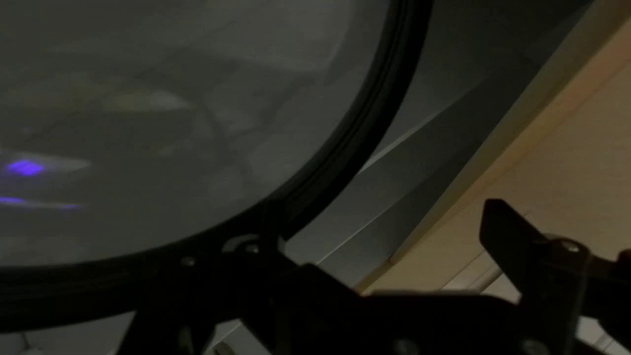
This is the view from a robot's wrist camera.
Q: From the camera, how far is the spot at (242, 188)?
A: 326 millimetres.
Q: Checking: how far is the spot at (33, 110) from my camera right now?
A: 325 millimetres.
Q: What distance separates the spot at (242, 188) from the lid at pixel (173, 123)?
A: 94 millimetres.
